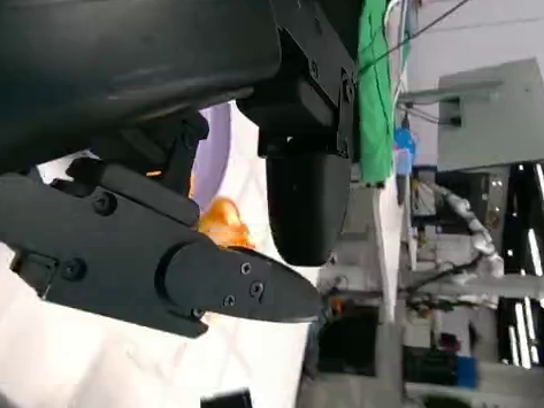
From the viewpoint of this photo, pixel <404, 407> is 5062 millimetres away.
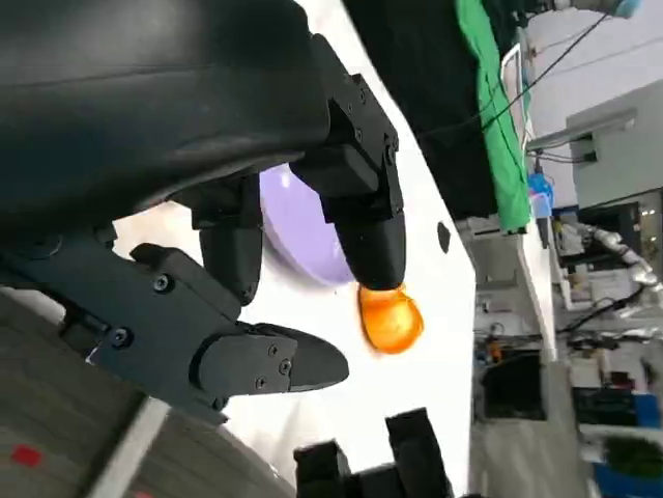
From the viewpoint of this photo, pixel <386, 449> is 430 millimetres away.
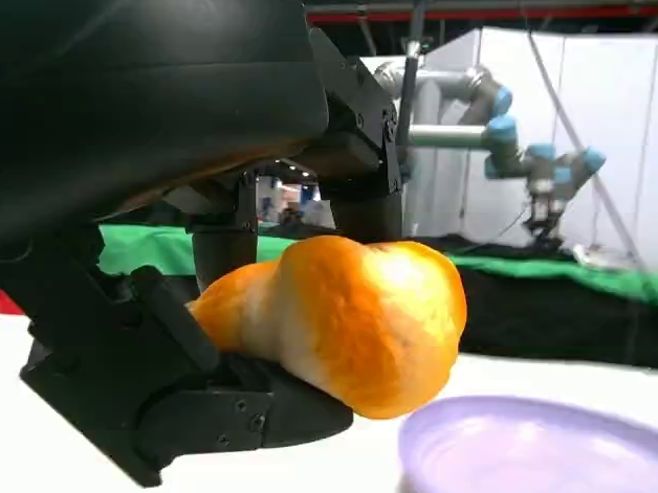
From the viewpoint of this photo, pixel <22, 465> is 225 millimetres away.
